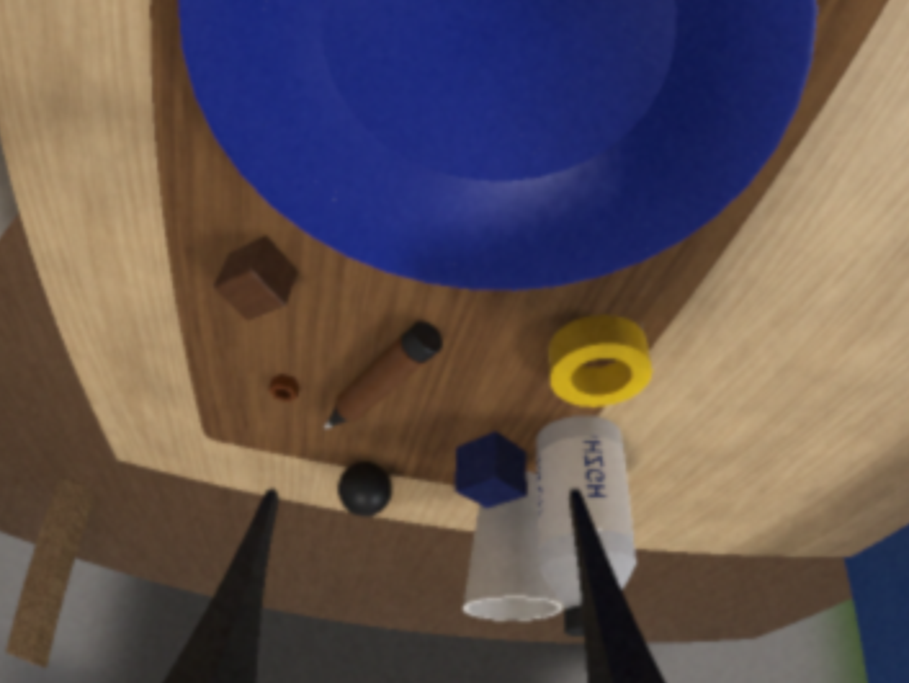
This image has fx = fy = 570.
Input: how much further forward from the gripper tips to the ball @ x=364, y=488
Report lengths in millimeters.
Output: 151
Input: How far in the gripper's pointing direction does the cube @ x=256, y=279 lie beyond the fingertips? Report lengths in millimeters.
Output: 120
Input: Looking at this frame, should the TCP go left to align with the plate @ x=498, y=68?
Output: no
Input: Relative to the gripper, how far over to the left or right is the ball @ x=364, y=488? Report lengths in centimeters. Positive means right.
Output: -5.8
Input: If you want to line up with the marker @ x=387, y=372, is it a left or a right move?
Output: left
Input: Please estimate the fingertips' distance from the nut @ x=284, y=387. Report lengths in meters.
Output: 0.213
